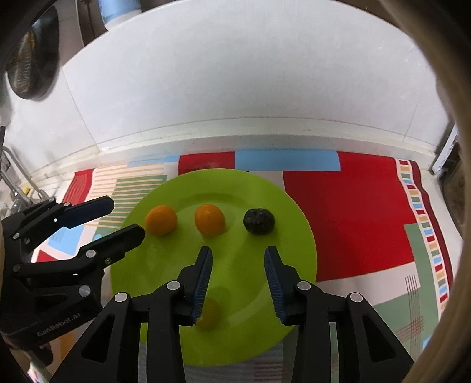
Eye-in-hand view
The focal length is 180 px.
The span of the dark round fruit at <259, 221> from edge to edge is 3.2 centimetres.
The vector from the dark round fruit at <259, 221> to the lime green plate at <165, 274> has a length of 11.2 centimetres.
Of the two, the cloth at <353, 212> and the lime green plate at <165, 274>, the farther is the cloth.
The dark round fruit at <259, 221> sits 17.4 centimetres from the camera.
